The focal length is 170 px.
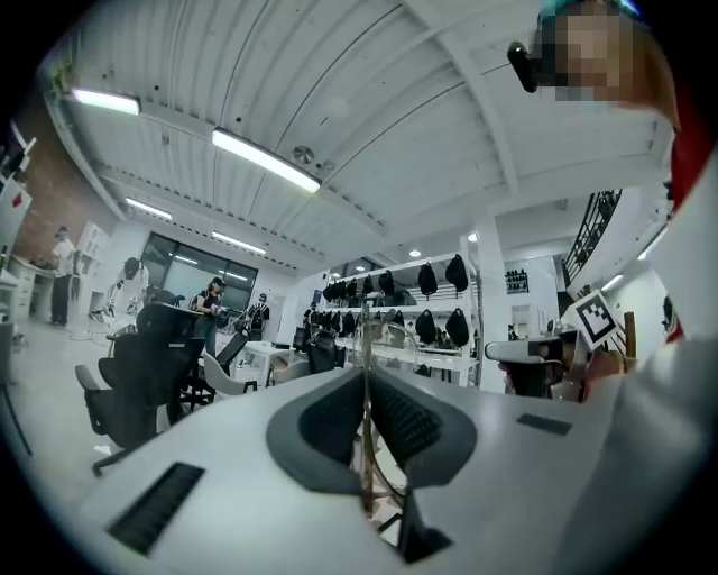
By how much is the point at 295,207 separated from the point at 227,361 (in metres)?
2.333

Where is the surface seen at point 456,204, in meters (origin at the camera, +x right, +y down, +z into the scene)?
(1.197, -1.026, 1.892)

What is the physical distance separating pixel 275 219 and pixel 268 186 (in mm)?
838

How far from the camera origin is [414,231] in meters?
2.309

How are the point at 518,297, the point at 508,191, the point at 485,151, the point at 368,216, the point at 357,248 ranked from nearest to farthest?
the point at 485,151
the point at 508,191
the point at 368,216
the point at 357,248
the point at 518,297

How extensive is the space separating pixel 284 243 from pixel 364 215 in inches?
81.79

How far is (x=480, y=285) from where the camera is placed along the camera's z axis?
1482 mm

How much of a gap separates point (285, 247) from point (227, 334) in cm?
296.8

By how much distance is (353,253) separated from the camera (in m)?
3.458

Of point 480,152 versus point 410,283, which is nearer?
point 480,152

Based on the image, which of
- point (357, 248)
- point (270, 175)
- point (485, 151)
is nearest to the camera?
point (485, 151)

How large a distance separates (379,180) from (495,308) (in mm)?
1867

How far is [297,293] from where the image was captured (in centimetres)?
482.4

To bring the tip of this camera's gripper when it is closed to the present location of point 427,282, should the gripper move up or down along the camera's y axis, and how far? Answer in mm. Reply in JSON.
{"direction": "up", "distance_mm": 73}

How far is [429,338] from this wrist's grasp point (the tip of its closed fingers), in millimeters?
1242

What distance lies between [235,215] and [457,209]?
12.454 feet

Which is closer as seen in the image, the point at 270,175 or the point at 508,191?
the point at 508,191

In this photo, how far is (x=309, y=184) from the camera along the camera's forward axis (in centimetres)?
155.7

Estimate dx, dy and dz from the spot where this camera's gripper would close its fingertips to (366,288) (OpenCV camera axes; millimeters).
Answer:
(33, -18, 1743)

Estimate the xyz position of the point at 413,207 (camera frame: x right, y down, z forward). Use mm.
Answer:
(713, -1092, 2200)

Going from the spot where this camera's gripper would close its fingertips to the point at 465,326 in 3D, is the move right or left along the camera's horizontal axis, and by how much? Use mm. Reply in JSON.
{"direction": "right", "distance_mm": 675}

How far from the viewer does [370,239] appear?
118.10 inches

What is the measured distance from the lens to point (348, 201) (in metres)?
2.246

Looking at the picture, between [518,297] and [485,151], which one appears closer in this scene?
[485,151]

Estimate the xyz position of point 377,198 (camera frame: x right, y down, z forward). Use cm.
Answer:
(20.1, -117.4, 213.6)

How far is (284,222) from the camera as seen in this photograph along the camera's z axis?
2.918 metres

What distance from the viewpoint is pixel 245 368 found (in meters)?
2.900
